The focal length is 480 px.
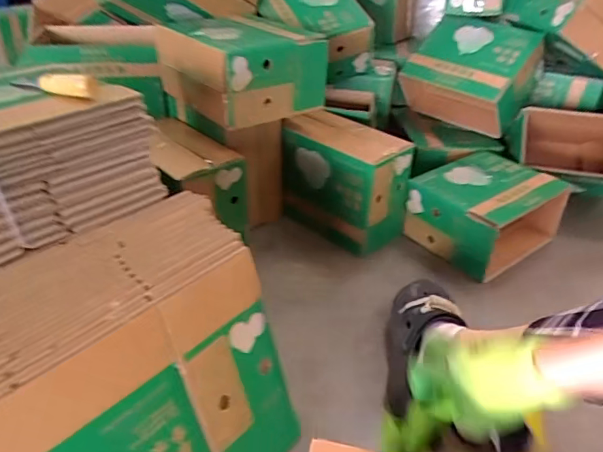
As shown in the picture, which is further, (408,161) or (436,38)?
(436,38)

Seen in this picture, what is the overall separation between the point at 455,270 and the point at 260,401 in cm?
52.4

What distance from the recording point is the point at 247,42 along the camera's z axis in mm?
809

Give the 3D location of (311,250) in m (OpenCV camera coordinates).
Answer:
(0.022, 0.052, 1.018)

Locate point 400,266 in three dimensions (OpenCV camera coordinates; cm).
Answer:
(19.7, 8.0, 94.9)

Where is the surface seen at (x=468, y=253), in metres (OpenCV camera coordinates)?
(0.324, 0.053, 0.930)

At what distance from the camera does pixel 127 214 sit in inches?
23.74

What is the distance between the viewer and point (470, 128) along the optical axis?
1249 mm

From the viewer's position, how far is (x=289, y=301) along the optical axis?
2.794 ft

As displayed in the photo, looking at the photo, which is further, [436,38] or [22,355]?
[436,38]

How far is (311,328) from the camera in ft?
2.666

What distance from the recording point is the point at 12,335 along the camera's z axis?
17.38 inches

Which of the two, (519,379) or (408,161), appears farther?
(408,161)

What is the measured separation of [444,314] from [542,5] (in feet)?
2.858

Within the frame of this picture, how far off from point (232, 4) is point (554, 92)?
0.878 metres

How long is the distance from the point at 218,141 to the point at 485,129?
2.335ft

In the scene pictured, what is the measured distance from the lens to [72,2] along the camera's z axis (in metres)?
1.173

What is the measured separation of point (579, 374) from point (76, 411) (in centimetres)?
42.1

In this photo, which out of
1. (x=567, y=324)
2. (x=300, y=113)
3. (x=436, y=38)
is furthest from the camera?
(x=436, y=38)

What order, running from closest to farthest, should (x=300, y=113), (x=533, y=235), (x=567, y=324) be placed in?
(x=567, y=324) < (x=300, y=113) < (x=533, y=235)

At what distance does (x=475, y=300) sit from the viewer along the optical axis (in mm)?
908

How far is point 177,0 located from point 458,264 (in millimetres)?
762

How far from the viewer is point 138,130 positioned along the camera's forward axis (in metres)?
0.588
